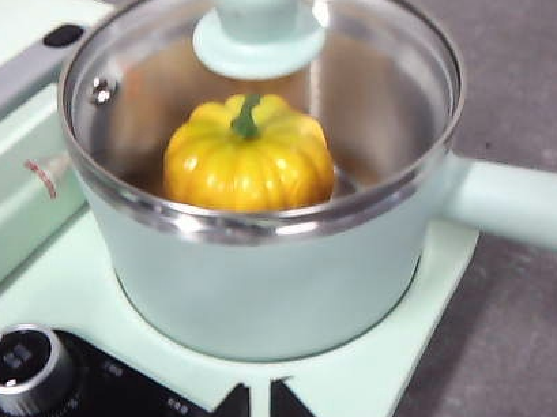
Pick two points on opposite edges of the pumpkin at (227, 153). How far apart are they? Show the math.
Actual size ≈ 7.8 cm
Opposite edges: (164, 153), (330, 153)
Apparent size = 330 - 164 = 166 px
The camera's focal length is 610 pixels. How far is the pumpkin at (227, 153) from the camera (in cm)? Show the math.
Distance from the camera = focal length · actual size / apparent size = 610 · 7.8 / 166 = 28.7 cm
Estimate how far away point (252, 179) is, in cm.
27.0
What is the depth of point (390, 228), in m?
0.218
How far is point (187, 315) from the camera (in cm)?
24.9
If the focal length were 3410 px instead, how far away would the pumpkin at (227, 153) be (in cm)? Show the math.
Distance from the camera = focal length · actual size / apparent size = 3410 · 7.8 / 166 = 160.2 cm
